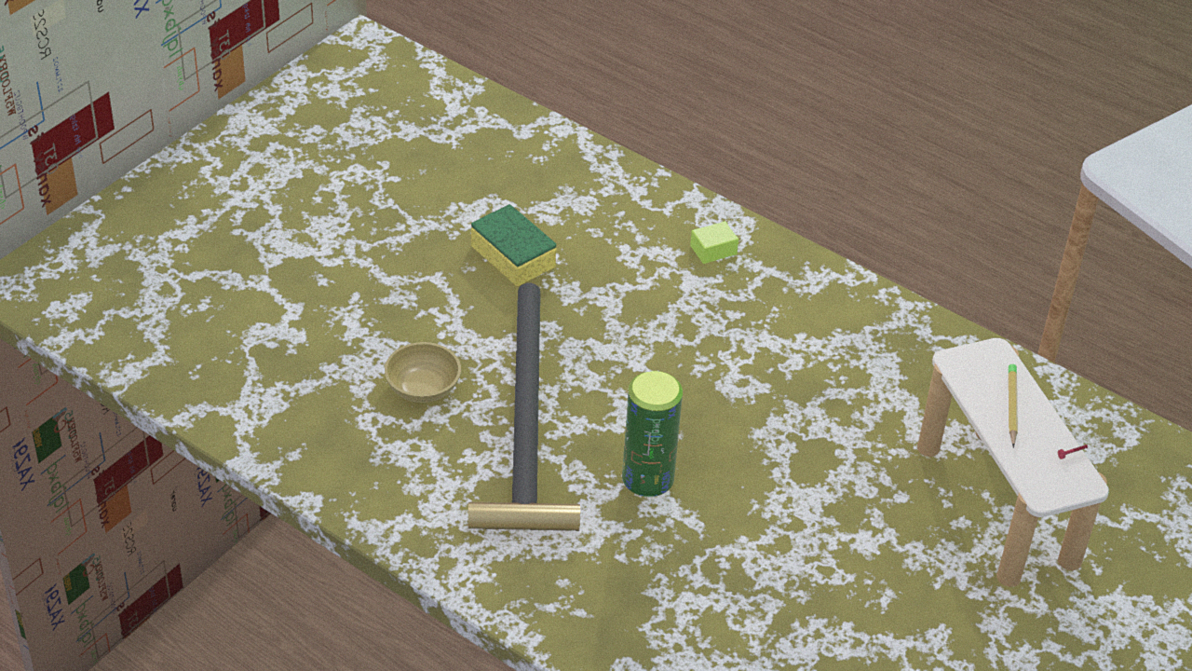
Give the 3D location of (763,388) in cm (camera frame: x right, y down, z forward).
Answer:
(17.8, 5.6, 226.2)

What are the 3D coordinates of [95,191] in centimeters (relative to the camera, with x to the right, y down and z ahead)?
(-57.3, -16.5, 243.9)

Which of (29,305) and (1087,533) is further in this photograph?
(29,305)

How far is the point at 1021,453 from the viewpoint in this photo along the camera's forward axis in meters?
2.043

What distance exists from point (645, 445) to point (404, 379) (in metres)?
0.301

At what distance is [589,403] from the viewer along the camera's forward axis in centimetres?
223.6

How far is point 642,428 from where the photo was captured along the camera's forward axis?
207.3cm

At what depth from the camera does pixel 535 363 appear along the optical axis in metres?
2.241

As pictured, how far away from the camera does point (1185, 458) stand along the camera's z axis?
221.3 centimetres

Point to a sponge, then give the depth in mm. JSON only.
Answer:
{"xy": [513, 244], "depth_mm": 2356}

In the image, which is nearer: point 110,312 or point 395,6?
point 110,312

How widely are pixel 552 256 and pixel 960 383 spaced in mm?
503

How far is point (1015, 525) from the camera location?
2.023 meters

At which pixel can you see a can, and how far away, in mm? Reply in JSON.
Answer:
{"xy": [651, 433], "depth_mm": 2074}

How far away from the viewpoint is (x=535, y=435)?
217.0cm

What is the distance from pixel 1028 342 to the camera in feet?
11.217

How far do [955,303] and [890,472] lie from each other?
4.404 feet

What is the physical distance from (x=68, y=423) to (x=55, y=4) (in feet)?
1.903
